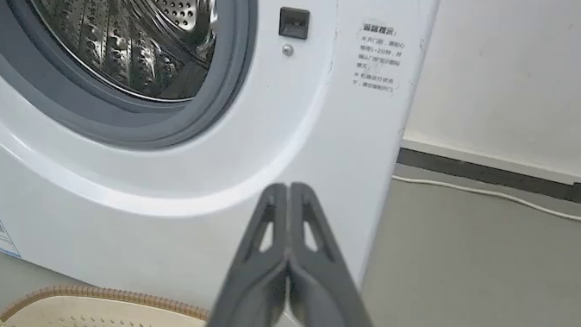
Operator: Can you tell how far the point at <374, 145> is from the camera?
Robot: Around 33.8 centimetres.
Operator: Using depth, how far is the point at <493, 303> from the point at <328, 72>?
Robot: That's roughly 58.0 centimetres.
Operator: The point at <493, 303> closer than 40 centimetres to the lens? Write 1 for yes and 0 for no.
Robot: 0
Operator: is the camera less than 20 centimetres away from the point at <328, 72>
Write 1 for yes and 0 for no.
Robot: 0
